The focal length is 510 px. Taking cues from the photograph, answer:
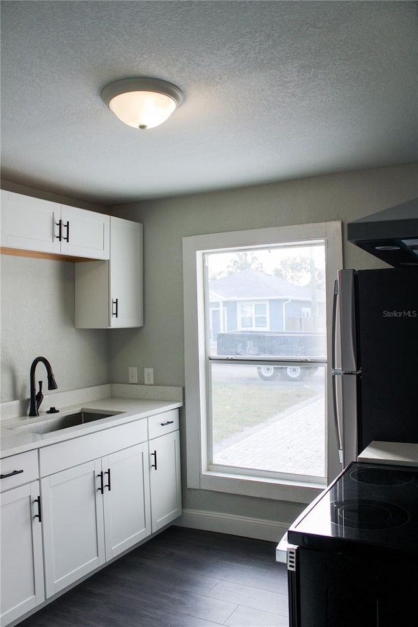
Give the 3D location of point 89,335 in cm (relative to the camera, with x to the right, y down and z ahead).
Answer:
(-90, 17, 388)

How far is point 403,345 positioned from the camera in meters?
2.38

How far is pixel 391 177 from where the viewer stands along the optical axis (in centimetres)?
309

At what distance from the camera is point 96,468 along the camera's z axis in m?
2.93

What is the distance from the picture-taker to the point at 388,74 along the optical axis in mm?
1910

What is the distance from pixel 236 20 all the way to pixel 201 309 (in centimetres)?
235

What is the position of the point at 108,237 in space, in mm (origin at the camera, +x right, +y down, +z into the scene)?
(-700, -528, 3564)

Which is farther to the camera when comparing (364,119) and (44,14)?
(364,119)

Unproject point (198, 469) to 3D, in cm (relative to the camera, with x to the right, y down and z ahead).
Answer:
(-7, 112, 369)

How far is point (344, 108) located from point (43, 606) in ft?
9.16

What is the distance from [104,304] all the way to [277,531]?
193cm

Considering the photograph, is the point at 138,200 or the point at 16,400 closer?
the point at 16,400

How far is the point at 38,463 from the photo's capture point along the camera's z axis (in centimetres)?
256

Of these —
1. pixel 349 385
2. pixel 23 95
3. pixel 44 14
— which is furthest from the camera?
pixel 349 385

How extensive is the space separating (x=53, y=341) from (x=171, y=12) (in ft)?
8.23

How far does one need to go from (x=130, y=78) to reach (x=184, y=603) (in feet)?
8.25

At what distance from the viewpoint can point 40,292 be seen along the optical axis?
11.3 ft

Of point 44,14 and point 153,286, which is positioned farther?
point 153,286

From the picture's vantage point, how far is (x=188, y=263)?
3.73m

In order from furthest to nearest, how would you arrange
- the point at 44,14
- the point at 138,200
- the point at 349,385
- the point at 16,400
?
the point at 138,200 → the point at 16,400 → the point at 349,385 → the point at 44,14

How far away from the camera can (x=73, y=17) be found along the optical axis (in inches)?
59.3

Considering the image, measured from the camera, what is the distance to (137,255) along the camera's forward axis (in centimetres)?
385

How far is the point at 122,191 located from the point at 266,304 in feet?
4.16
